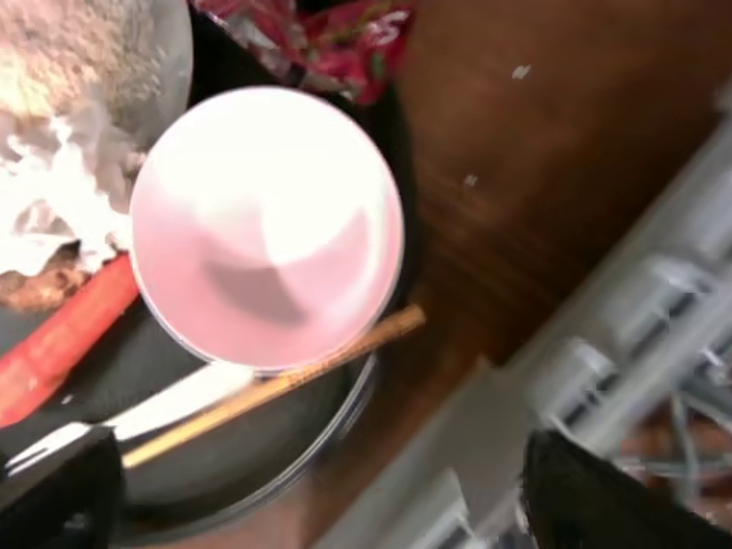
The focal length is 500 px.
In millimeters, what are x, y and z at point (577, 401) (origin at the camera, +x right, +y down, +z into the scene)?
(70, 42, 171)

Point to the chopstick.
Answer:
(282, 382)

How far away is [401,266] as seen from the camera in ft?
0.830

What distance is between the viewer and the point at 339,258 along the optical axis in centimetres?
22.6

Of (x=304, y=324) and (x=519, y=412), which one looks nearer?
(x=519, y=412)

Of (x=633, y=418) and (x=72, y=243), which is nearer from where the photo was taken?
(x=633, y=418)

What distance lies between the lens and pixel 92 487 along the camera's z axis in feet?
0.259

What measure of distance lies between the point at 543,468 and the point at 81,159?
0.184 m

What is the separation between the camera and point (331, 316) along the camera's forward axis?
215 mm

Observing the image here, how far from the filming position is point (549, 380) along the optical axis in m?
0.188

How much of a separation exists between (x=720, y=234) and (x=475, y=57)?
13.2cm

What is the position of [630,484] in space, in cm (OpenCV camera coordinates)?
(3.7, 3.0, 7.3)

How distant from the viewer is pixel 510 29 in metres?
0.240

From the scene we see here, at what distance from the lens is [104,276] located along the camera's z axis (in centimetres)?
24.2

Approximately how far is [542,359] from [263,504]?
15.7 centimetres

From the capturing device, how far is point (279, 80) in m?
0.246

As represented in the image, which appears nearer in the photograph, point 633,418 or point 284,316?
point 633,418

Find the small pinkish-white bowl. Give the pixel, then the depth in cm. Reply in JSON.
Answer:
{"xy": [267, 231], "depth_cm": 23.8}

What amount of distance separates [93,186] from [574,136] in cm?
21.6
